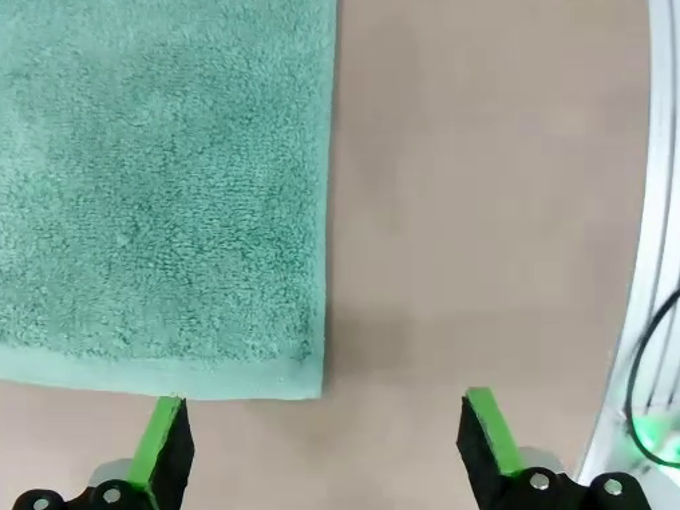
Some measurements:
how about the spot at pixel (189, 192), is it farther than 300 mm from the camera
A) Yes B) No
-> B
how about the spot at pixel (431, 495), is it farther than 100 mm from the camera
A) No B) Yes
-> B
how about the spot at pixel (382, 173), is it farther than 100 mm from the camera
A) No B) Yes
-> B
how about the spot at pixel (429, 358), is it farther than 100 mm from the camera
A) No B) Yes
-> B
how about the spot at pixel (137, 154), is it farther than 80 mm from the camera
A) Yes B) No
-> A
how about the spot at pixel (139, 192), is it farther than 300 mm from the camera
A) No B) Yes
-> A
